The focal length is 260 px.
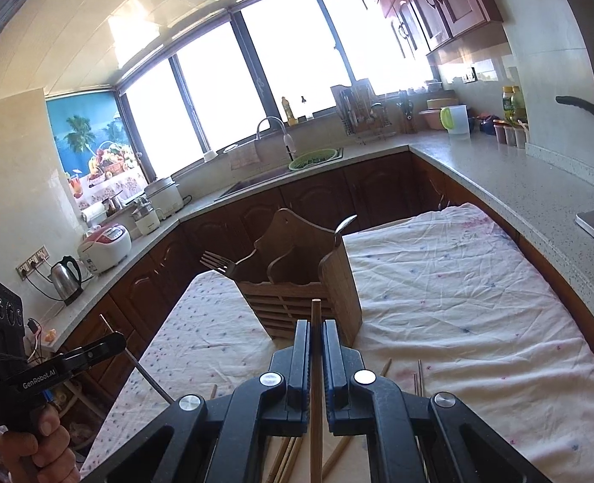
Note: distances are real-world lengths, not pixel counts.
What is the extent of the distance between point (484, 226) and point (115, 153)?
255.2 cm

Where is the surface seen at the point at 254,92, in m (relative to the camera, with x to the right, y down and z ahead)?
(-0.349, -1.184, 1.829)

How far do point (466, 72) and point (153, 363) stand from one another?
1.920 meters

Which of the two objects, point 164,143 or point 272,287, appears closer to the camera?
point 272,287

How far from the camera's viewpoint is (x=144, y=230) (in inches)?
61.37

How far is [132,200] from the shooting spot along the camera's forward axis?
74.61 inches

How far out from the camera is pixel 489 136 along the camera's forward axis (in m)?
0.892

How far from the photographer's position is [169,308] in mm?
1326

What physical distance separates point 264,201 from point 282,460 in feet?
4.310

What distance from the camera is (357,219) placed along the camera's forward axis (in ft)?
4.567

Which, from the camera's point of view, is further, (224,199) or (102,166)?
(102,166)

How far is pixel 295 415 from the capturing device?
62 millimetres

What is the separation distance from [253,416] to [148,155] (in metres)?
2.712

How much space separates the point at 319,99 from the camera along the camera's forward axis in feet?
5.772

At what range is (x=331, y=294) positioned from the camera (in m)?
0.291

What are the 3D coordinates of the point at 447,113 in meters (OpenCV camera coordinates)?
(0.650, -0.583, 0.918)

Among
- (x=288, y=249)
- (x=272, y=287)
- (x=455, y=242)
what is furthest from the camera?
(x=455, y=242)
